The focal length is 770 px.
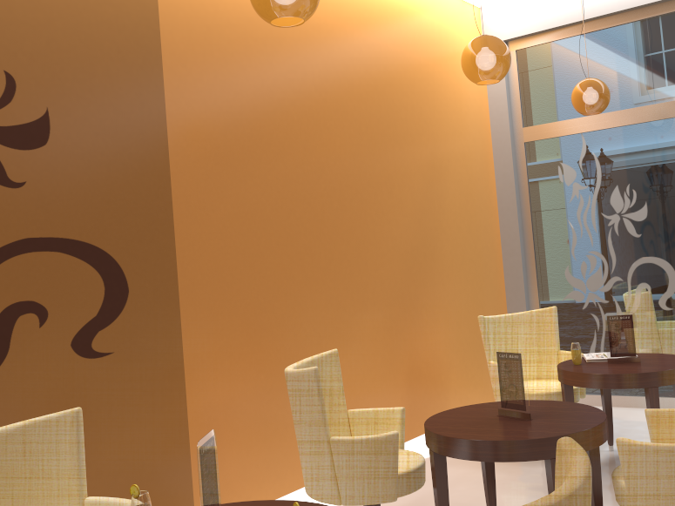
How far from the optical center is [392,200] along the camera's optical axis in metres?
6.00

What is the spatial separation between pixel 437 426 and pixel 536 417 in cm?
48

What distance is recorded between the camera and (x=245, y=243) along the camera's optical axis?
4705 mm

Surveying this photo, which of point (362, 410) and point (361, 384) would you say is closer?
point (362, 410)

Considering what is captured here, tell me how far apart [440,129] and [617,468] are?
379cm

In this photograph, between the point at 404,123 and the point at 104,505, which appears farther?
the point at 404,123

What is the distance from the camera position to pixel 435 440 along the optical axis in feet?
11.8

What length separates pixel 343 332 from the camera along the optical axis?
540cm

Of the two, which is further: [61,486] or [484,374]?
[484,374]

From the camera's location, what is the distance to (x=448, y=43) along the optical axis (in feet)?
22.7

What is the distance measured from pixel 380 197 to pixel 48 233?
2778 mm

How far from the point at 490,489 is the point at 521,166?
3.97 meters

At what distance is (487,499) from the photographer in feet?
13.6

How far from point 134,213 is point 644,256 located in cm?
458

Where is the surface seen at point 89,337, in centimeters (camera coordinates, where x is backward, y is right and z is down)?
(-382, -121, 41)

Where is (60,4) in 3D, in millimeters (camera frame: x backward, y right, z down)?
(-3814, -1362, -1223)

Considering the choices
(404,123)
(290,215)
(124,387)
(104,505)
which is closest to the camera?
(104,505)

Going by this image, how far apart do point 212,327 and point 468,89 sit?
384 centimetres

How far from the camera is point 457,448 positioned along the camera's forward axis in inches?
136

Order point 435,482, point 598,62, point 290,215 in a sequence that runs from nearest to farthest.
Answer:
point 435,482
point 290,215
point 598,62

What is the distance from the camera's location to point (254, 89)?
486 cm

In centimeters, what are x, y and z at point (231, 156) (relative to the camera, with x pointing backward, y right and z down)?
(-466, -64, -58)

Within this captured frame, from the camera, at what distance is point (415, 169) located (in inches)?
248
